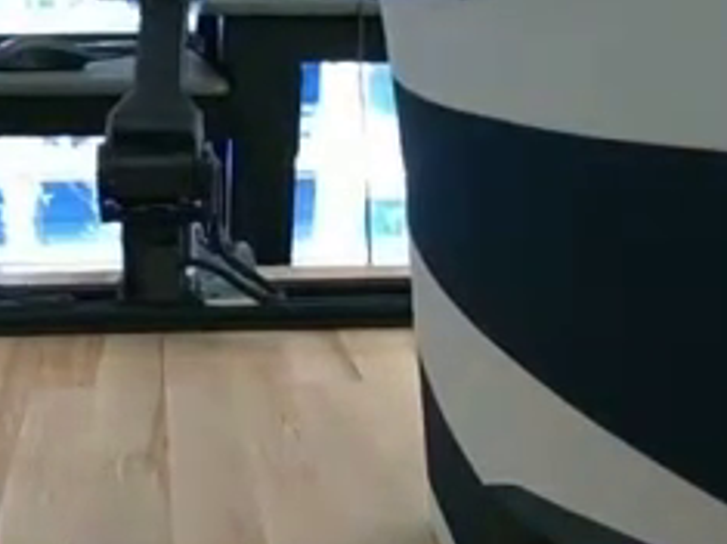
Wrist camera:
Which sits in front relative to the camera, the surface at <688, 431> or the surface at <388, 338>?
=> the surface at <688, 431>
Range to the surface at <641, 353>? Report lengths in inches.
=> approx. 8.9 inches
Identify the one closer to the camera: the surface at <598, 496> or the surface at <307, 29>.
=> the surface at <598, 496>
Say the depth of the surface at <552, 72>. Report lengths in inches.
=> approx. 9.6 inches
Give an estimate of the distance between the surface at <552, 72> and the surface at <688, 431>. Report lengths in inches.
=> approx. 3.3 inches
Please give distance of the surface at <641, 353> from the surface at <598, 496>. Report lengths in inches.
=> approx. 1.7 inches
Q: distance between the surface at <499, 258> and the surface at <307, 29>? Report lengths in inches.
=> approx. 34.5 inches
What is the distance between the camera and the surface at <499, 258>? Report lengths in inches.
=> approx. 11.2 inches
